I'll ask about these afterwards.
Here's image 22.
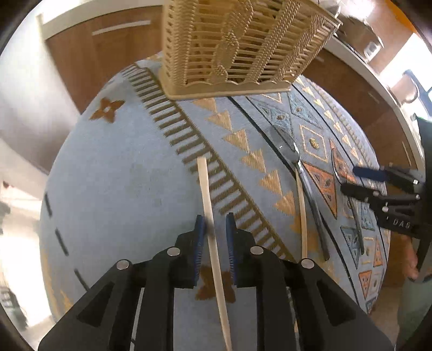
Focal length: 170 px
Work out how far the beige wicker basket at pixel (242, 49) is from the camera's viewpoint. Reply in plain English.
117mm from the camera.

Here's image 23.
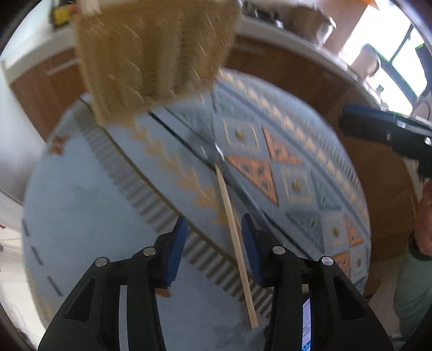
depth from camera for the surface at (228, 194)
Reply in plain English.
That's 182mm.

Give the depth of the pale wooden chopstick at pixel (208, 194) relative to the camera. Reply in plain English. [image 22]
Around 139mm.

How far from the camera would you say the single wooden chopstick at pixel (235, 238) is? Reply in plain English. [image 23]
Close to 164mm.

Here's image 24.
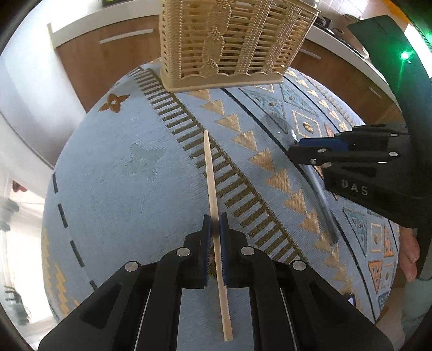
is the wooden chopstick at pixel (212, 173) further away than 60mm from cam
yep

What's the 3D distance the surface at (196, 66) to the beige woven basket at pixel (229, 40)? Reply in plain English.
Around 48mm, point to point.

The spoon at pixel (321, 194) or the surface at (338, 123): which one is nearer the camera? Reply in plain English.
The spoon at pixel (321, 194) is nearer.

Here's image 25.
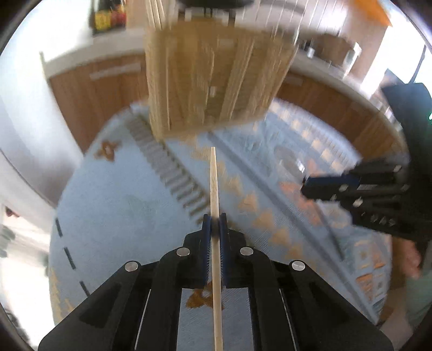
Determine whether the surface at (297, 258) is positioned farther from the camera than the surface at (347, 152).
nope

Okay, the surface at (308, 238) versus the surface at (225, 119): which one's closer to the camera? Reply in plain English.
It looks like the surface at (308, 238) is nearer.

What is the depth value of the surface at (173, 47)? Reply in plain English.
Maybe 106mm.

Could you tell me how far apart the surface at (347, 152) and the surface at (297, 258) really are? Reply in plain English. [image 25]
Approximately 292mm.

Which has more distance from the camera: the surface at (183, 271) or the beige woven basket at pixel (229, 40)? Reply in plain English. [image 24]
The beige woven basket at pixel (229, 40), I'd say.

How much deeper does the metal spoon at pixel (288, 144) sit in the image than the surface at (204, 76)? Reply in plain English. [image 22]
32mm behind.

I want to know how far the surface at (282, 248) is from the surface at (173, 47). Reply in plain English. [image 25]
roughly 227mm

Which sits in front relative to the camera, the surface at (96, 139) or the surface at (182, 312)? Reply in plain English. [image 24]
The surface at (182, 312), by the look of it.

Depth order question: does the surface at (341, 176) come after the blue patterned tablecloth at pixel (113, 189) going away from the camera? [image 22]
yep

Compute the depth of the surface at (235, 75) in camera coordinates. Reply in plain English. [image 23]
287mm or so.

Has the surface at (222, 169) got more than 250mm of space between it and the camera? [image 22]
nope

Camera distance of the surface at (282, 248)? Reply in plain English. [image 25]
About 163mm from the camera.

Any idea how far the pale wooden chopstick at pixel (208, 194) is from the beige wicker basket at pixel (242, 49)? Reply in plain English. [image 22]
About 138mm apart.

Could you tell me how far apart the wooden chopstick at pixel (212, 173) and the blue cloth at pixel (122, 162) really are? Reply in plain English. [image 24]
Just about 86mm.

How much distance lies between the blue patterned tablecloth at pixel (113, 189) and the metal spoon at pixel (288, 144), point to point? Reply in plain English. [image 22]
approx 184mm

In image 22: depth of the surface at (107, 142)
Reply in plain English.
Depth: 132mm.

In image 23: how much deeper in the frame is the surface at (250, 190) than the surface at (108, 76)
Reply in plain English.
Close to 72mm.

